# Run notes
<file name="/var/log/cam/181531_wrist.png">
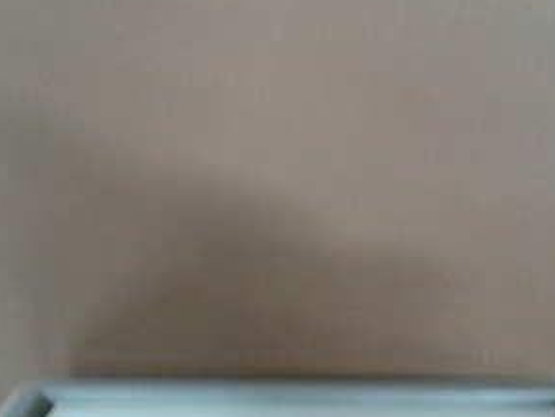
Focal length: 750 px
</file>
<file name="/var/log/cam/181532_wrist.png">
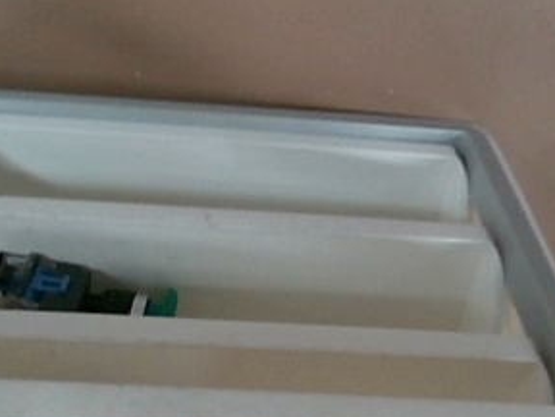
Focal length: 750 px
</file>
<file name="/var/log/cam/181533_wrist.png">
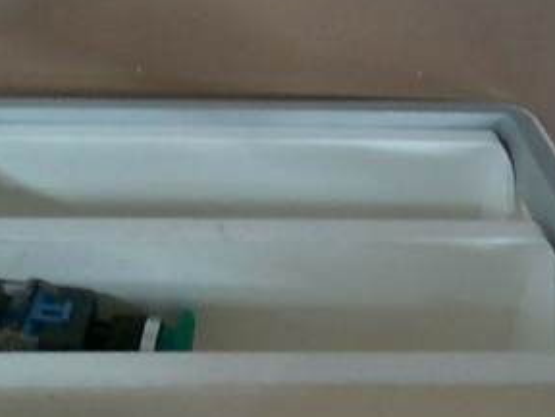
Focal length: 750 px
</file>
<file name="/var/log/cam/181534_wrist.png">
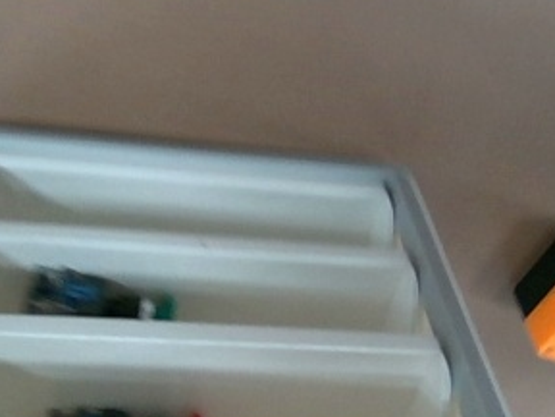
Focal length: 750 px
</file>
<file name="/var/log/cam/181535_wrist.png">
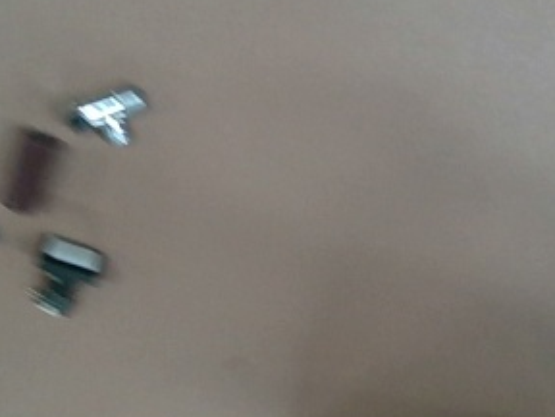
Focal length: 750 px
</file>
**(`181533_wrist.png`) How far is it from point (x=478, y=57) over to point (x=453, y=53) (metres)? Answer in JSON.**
{"estimate_m": 0.01}

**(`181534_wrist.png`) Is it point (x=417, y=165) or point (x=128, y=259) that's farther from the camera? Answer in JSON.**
{"estimate": "point (x=417, y=165)"}

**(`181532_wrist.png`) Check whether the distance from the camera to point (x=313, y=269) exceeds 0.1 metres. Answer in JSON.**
{"estimate": true}

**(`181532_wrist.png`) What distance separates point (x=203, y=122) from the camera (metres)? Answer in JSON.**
{"estimate_m": 0.37}

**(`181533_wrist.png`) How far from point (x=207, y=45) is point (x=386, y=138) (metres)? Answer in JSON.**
{"estimate_m": 0.09}

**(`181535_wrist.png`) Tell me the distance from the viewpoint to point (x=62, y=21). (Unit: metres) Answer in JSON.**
{"estimate_m": 0.57}

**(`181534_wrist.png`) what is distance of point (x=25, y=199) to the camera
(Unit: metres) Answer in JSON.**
{"estimate_m": 0.46}

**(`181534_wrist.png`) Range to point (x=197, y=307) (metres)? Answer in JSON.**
{"estimate_m": 0.44}

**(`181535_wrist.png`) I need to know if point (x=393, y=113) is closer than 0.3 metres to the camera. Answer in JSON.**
{"estimate": false}

